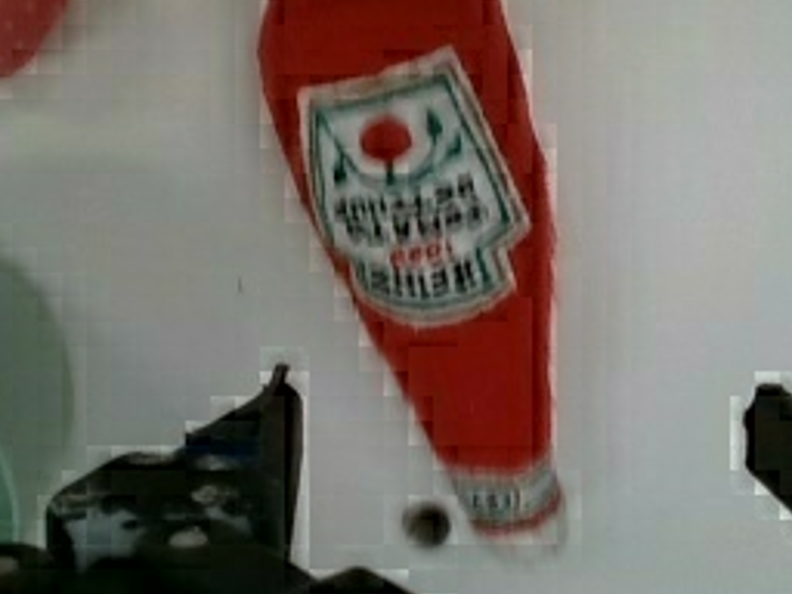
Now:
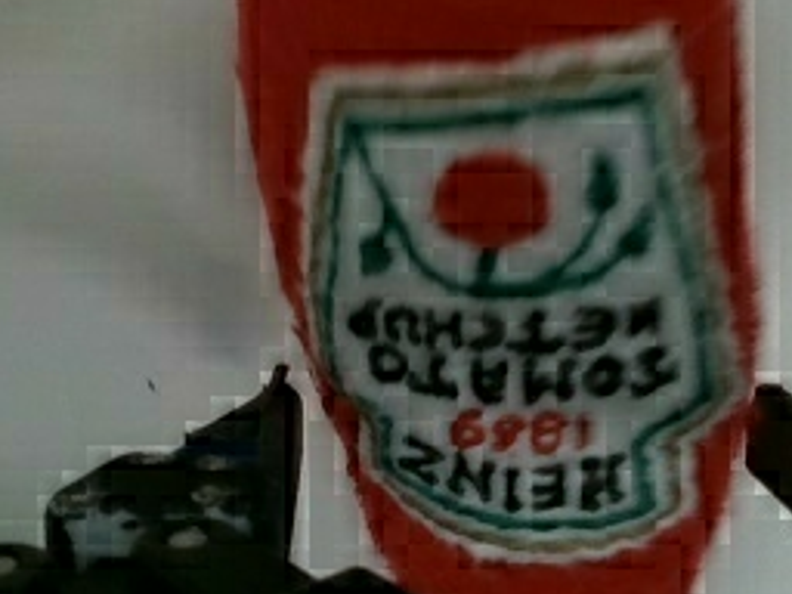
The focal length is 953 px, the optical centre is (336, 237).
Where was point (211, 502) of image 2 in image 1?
on the gripper
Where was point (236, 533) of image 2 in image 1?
on the gripper
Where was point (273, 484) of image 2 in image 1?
on the gripper
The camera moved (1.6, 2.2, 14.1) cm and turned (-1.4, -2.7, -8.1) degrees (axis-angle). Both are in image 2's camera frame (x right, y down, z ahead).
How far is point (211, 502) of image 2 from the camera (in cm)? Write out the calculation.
Match in image 1: it moves with the camera, so can't triangulate
Depth by eye ≈ 11.2 cm
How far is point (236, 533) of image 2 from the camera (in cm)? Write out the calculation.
Match in image 1: it moves with the camera, so can't triangulate
Depth by eye ≈ 10.5 cm
